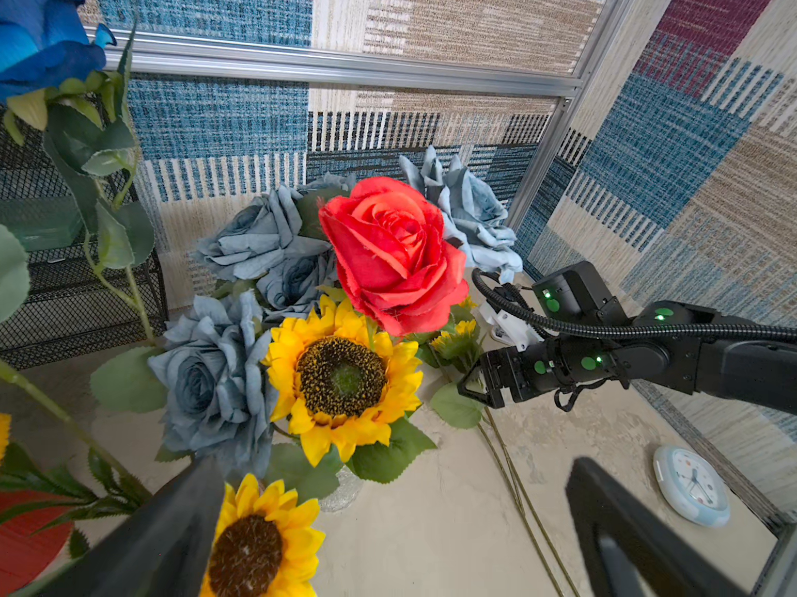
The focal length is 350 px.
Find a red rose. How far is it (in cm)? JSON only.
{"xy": [402, 281], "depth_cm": 16.5}
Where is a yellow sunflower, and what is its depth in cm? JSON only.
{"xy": [347, 387], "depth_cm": 19.9}
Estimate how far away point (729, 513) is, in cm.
52.3
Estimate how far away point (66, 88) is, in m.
0.163
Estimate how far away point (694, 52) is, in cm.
56.9
